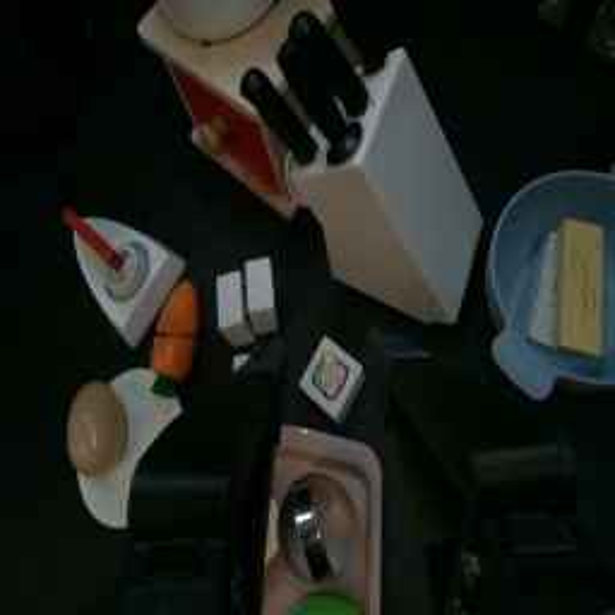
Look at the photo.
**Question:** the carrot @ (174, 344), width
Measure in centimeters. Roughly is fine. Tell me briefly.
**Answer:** Probably around 4 cm.

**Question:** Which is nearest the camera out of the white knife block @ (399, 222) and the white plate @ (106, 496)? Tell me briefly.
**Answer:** The white knife block is in front.

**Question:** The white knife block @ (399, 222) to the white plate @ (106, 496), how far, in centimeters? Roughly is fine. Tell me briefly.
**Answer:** Roughly 30 cm in a straight line.

